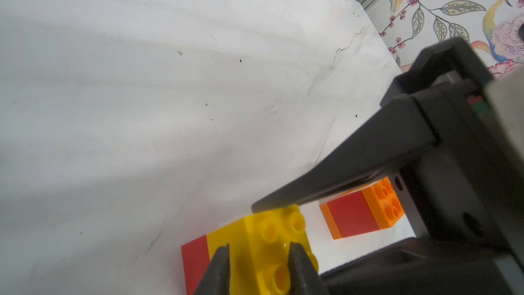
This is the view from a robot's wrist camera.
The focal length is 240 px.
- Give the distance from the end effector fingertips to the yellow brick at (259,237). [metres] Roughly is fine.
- ~0.01 metres.
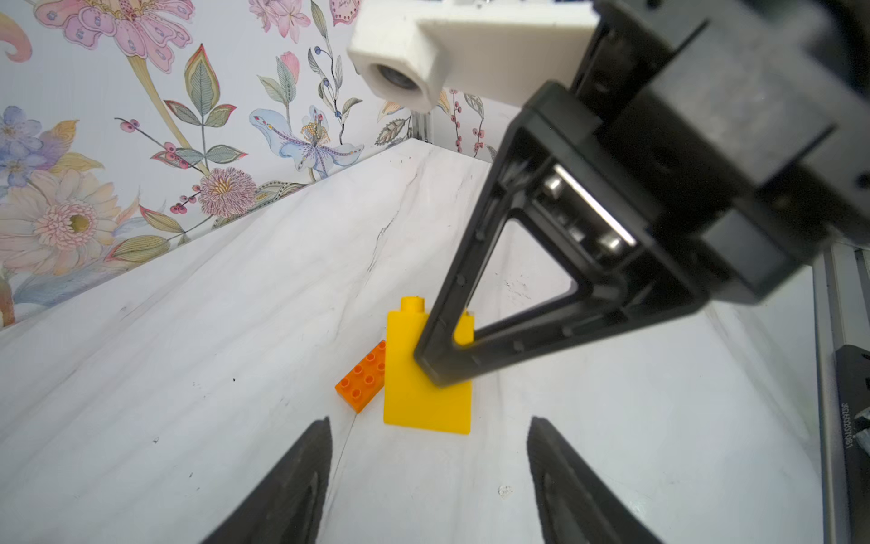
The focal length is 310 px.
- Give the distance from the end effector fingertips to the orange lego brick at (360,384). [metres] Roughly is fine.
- ~0.21 metres.
